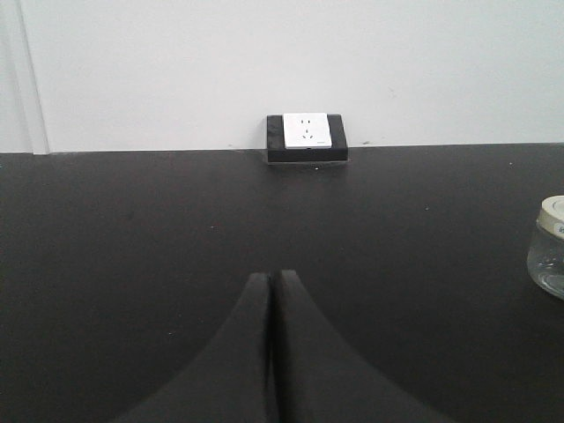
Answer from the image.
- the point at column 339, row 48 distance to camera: 801 mm
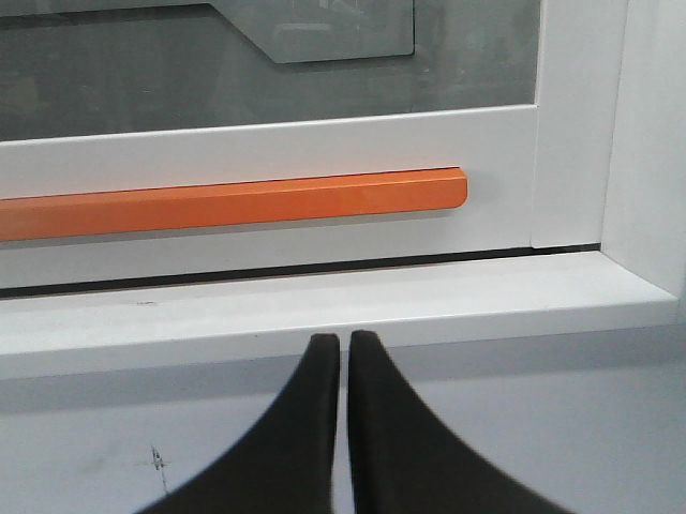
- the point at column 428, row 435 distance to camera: 74 mm
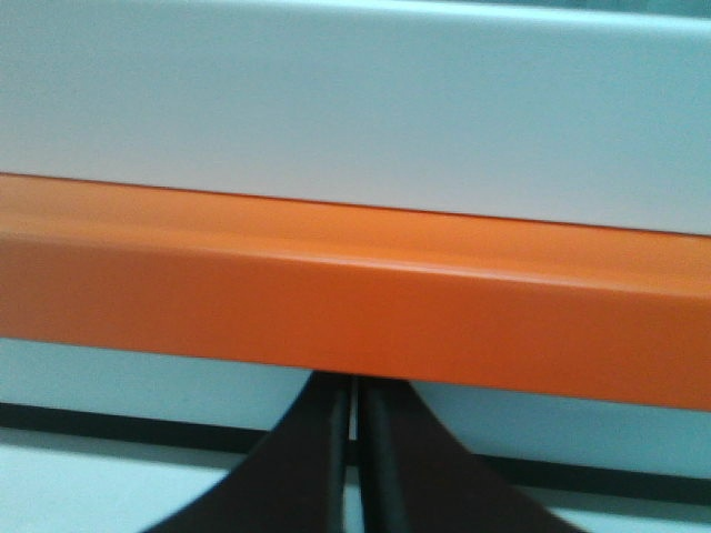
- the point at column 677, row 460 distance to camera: 135 mm
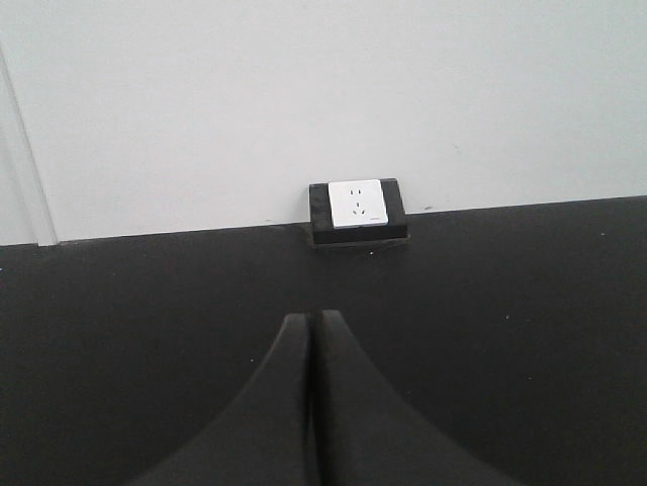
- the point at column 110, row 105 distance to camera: 744 mm
